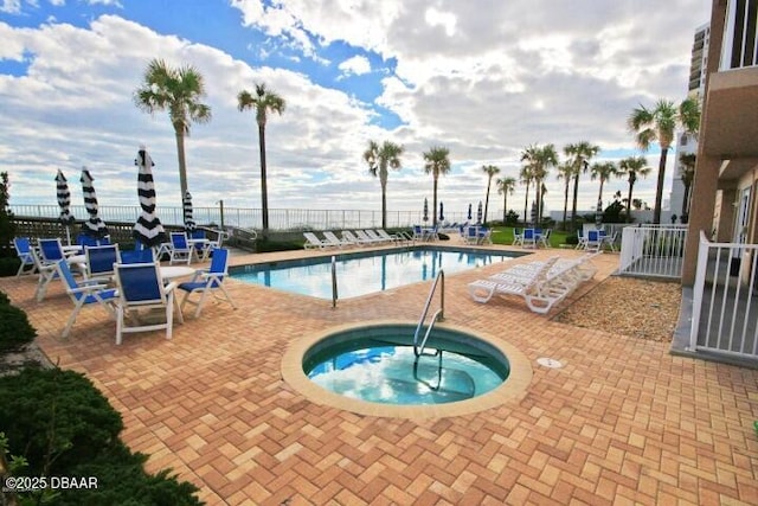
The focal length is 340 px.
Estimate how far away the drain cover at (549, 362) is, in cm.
371.5
